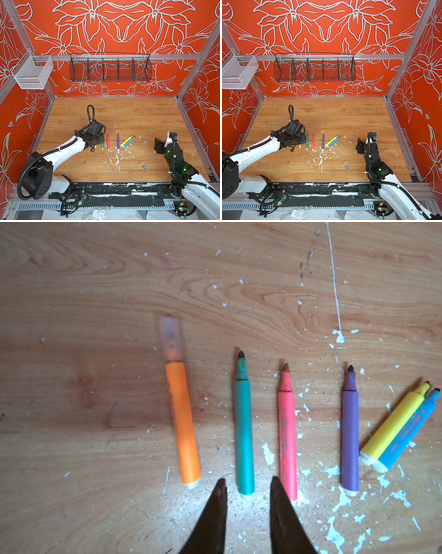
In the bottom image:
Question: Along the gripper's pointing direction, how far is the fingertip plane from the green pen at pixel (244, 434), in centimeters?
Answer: About 6.7 cm.

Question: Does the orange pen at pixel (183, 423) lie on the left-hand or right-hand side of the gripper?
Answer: Left.

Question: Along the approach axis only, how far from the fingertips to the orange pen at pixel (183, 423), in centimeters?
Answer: About 6.1 cm.

